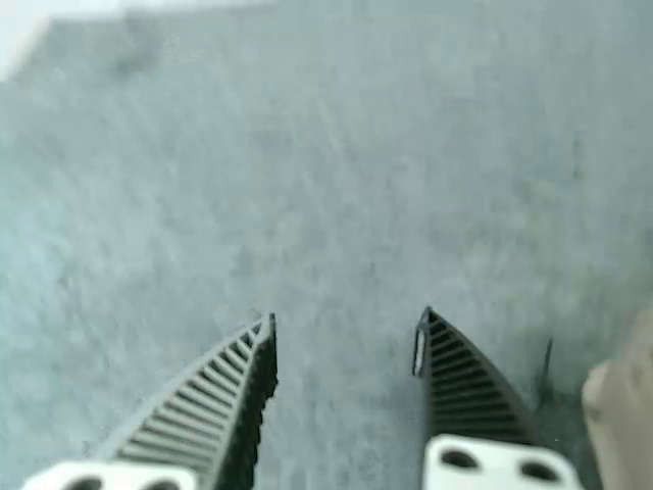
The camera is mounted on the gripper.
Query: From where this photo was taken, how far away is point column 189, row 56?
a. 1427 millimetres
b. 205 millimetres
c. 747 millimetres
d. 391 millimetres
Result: d.
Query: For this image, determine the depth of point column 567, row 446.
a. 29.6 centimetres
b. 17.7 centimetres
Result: b.
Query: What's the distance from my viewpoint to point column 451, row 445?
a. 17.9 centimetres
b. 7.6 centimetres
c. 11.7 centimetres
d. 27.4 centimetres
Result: b.
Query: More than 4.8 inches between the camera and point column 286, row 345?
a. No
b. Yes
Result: b.
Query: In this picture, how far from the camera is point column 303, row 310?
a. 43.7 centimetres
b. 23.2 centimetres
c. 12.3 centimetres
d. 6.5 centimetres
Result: b.
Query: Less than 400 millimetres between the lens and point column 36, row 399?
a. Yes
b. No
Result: a.
